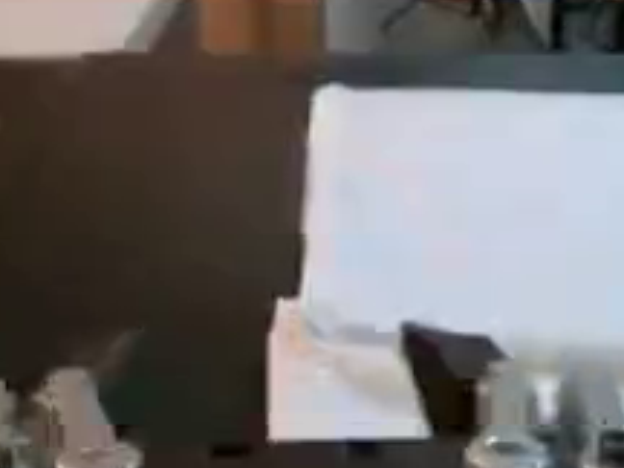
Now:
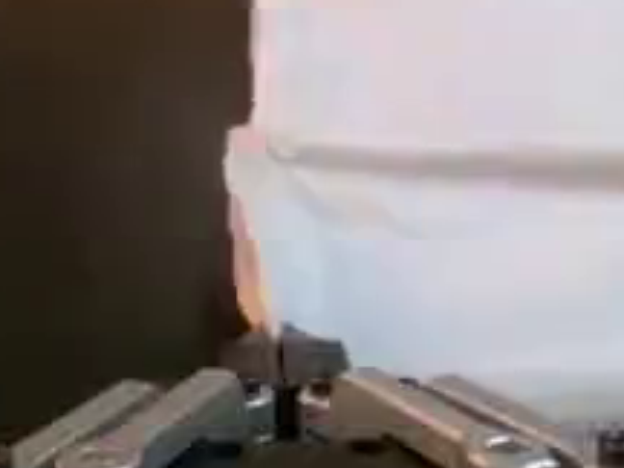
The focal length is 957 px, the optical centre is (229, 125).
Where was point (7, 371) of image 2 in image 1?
out of view
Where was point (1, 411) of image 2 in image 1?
out of view
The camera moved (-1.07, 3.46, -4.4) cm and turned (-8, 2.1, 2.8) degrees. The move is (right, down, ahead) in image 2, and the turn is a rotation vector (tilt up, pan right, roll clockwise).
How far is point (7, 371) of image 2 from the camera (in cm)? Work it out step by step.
In image 1: out of view, so can't triangulate
Depth ≈ 25.5 cm
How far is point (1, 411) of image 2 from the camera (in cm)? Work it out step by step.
In image 1: out of view, so can't triangulate
Depth ≈ 24.2 cm
